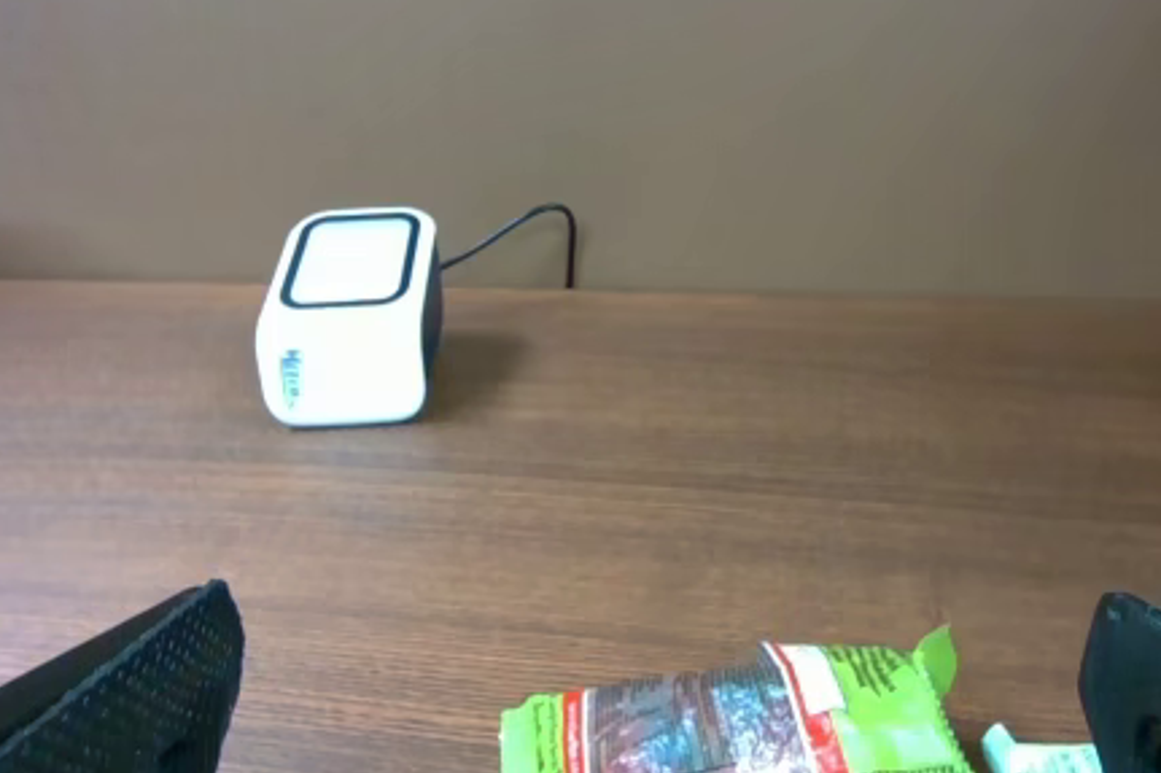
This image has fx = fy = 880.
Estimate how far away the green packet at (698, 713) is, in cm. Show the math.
Real span: about 13.1 cm
Opposite edges: (502, 713), (944, 713)
Span in the image = 944 - 502 = 442 px
Distance = focal length * real span / span in the image = 880 * 13.1 / 442 = 26.1 cm
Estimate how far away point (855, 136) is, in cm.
57.6
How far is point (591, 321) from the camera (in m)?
0.594
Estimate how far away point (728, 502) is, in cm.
41.2
